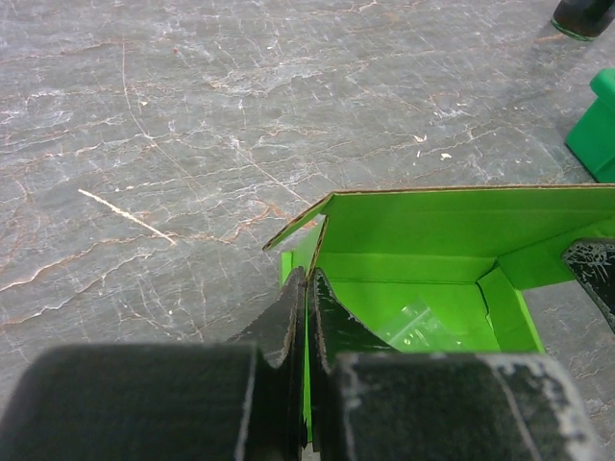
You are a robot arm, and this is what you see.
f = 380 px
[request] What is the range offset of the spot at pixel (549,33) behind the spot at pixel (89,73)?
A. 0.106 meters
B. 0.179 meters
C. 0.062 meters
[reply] B.
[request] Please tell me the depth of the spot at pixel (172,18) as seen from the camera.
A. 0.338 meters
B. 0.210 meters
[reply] A.
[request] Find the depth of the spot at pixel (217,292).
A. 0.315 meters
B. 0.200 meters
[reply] B.
